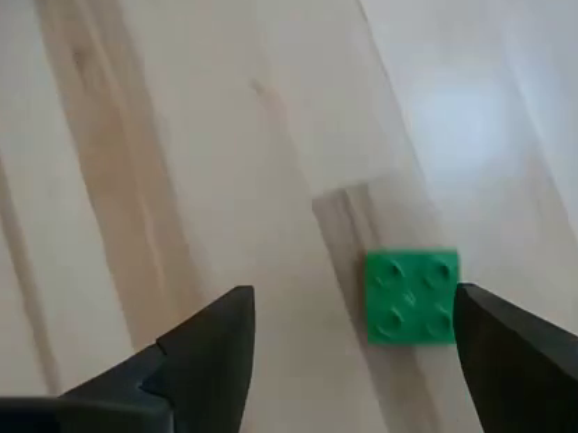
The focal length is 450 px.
In camera coordinates, the tabletop located at column 135, row 144 has a depth of 198 millimeters.
Comparing how far point column 276, row 248 and point column 412, row 295 are from the camera, the farther is point column 276, row 248.
As the crow flies, the green block located at column 411, row 297 to the tabletop located at column 135, row 144 is 131 millimeters.
In this photo, of point column 117, row 29 and the green block located at column 411, row 297, the more distant one is point column 117, row 29.
Looking through the camera, point column 393, row 286 is about 158 millimeters away.
Relative to the camera, point column 121, row 340 sits at a depth of 195 millimeters.
From the lens, point column 410, row 139 is about 172 millimeters away.
